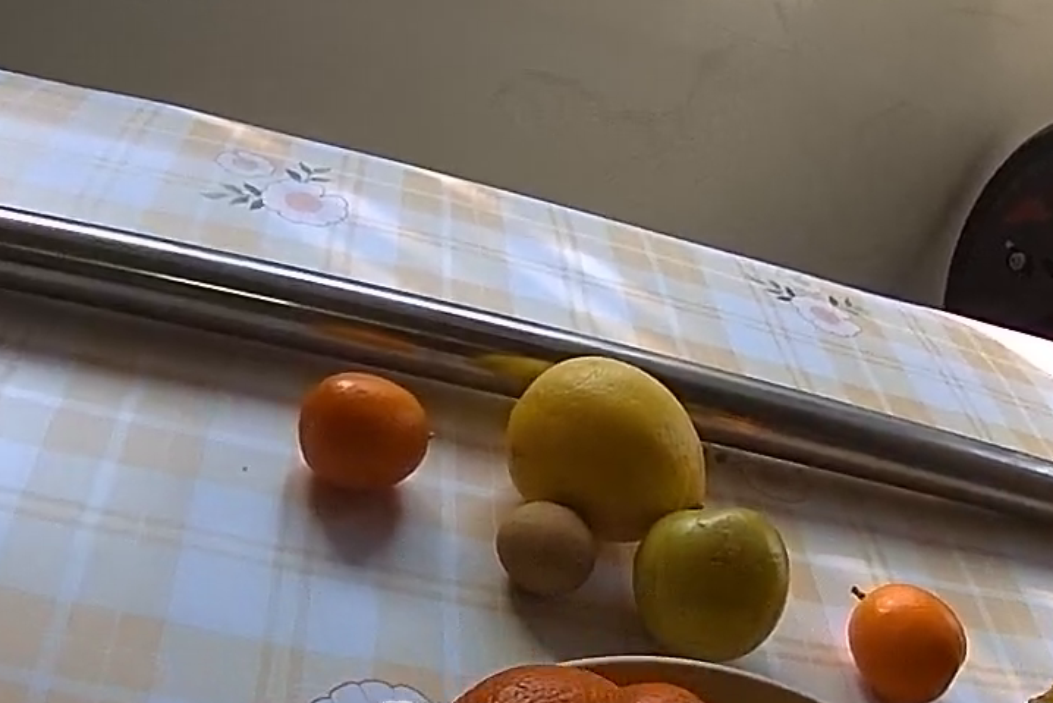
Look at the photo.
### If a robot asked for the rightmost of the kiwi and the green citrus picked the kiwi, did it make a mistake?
yes

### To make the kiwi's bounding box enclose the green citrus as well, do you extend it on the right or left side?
right

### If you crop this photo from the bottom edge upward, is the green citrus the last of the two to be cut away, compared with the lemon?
no

